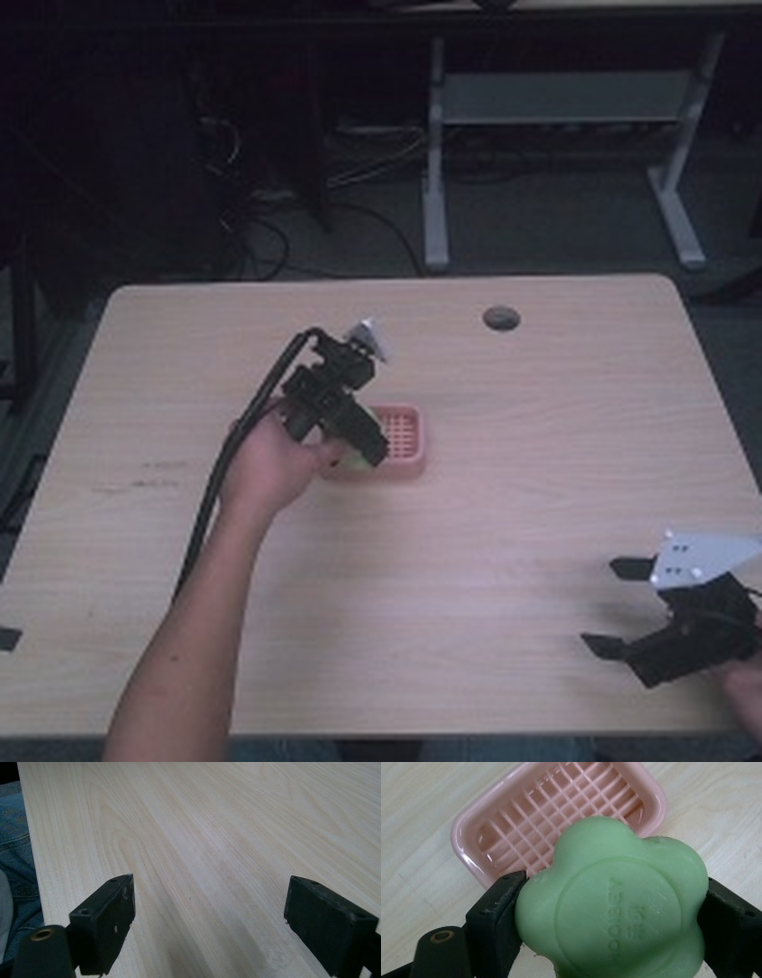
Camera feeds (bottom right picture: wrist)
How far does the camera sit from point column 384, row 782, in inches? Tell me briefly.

Depth: 6.9 in.

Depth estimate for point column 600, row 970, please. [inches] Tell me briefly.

The depth is 2.9 in.

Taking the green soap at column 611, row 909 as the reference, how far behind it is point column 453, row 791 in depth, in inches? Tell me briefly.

Point column 453, row 791 sits 4.2 in further back.

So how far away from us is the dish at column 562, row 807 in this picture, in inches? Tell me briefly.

It's about 6.5 in away.

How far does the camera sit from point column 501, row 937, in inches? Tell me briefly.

It's about 2.8 in away.

